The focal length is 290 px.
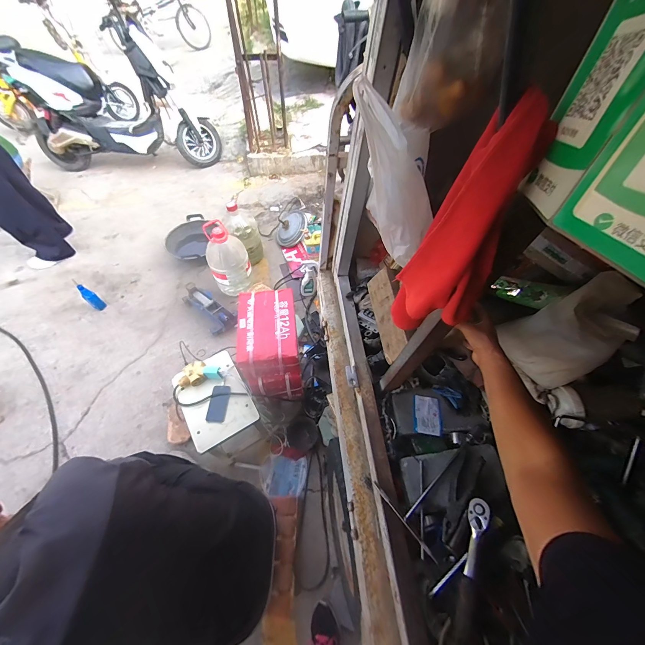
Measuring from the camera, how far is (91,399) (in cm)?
143.5

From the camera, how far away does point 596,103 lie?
0.229 meters

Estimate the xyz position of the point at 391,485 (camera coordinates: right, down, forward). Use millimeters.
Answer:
(153, 363, 651)

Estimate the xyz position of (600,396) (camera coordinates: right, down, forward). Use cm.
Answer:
(70.2, 18.6, 74.1)

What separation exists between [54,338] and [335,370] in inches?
65.29

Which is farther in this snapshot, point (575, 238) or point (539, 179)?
point (539, 179)

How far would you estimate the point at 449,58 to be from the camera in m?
0.482

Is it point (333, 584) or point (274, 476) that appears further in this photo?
point (274, 476)

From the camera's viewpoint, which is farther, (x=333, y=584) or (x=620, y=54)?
(x=333, y=584)

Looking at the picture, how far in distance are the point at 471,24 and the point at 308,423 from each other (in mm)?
1324

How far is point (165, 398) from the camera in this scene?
1.451 m

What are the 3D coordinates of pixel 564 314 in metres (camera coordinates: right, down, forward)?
(0.500, -0.016, 0.606)

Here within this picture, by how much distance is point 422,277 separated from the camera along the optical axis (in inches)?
15.60

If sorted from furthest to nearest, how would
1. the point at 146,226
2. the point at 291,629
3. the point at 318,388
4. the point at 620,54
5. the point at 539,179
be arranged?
the point at 146,226, the point at 318,388, the point at 291,629, the point at 539,179, the point at 620,54

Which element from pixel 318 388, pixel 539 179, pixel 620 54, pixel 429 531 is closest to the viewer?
pixel 620 54

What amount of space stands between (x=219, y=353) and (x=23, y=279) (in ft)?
5.177

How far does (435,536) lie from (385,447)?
19.6 centimetres

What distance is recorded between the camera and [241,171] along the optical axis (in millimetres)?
2379

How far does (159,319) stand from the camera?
170.3 cm

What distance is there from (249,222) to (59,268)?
4.169ft

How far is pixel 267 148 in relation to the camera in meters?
2.202

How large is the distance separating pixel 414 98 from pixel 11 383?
2051 mm

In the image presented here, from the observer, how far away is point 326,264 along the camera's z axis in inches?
41.21
